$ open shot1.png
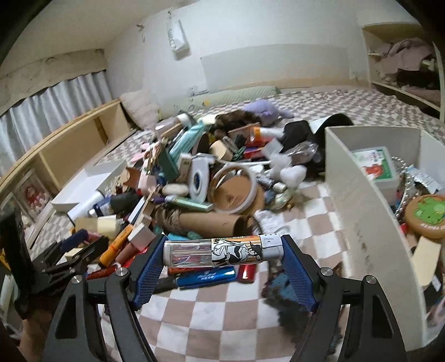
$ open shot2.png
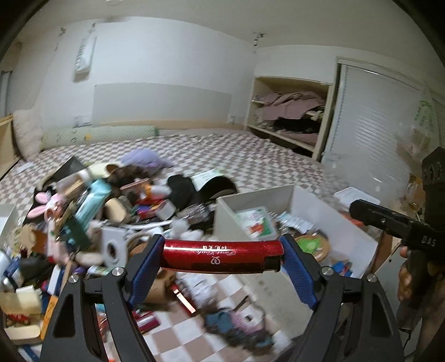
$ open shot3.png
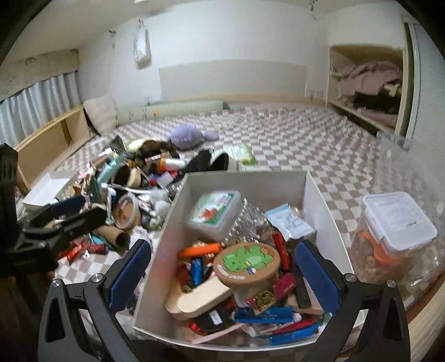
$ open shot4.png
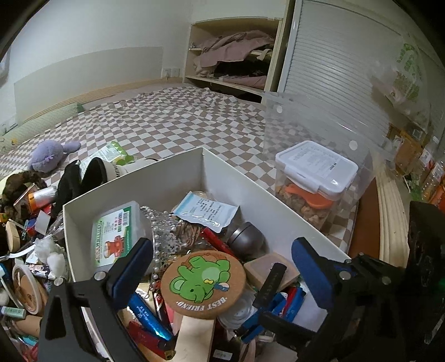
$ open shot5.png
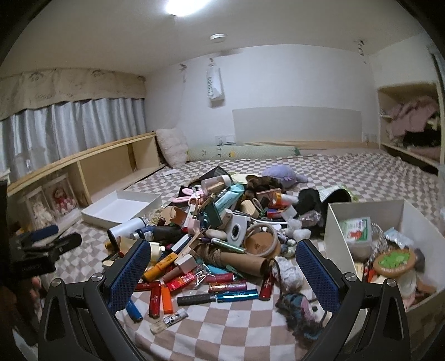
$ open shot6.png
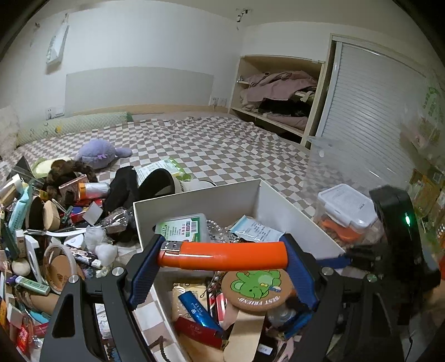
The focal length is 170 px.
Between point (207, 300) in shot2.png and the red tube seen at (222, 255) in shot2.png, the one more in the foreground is the red tube seen at (222, 255) in shot2.png.
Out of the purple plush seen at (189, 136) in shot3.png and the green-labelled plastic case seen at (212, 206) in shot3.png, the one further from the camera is the purple plush.
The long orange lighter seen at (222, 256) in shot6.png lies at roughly 95 millimeters from the camera.
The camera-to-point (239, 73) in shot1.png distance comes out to 1026 millimeters.
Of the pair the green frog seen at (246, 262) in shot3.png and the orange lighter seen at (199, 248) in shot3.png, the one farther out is the orange lighter.
